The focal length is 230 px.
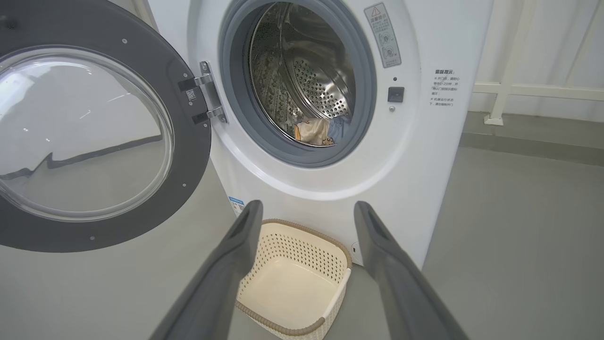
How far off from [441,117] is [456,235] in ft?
1.655

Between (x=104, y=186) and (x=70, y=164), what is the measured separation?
6.7 centimetres

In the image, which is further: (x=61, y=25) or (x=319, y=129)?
(x=319, y=129)

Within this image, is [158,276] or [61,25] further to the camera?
[158,276]

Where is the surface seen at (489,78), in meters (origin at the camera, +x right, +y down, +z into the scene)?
(0.820, -0.478, 0.967)

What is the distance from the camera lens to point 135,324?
0.595m

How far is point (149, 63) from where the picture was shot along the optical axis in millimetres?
430

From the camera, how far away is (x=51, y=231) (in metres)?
0.409

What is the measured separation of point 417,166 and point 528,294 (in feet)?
1.535

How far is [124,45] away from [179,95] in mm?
119

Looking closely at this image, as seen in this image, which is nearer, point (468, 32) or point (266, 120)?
point (468, 32)

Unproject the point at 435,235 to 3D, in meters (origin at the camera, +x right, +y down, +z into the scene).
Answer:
(0.405, 0.139, 0.684)

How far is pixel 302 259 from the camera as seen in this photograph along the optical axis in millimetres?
669

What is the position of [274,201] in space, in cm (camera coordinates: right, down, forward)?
(-7.1, 3.5, 64.4)

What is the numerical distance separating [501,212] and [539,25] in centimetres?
73.4

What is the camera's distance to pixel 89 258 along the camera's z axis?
80.5 cm

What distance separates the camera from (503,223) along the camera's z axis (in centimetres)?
68.6

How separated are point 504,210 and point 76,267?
1.456 m

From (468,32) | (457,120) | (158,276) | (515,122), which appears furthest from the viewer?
(515,122)

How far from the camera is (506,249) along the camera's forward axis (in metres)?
0.617

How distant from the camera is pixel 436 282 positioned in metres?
0.573

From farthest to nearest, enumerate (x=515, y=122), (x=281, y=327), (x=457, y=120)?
(x=515, y=122), (x=281, y=327), (x=457, y=120)

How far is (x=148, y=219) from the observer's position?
525 millimetres
